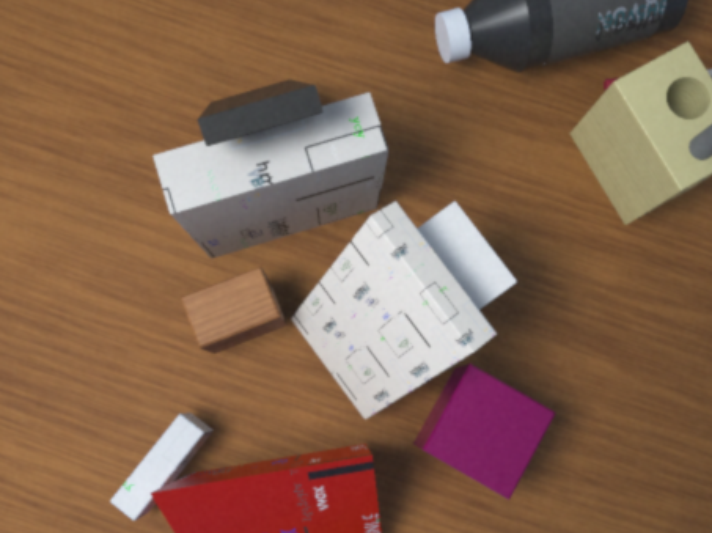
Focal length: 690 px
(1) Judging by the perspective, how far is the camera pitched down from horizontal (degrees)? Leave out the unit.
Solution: 79
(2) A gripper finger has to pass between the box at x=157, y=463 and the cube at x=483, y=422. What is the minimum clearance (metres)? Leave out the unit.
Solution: 0.126
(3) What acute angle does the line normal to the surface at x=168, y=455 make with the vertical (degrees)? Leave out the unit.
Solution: 0
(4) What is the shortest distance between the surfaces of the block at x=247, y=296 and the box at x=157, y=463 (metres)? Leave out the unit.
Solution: 0.040
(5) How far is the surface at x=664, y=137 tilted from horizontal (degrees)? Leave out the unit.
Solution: 0
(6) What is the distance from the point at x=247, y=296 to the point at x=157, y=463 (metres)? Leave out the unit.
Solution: 0.111
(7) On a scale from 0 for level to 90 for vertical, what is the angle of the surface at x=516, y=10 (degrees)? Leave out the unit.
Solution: 36
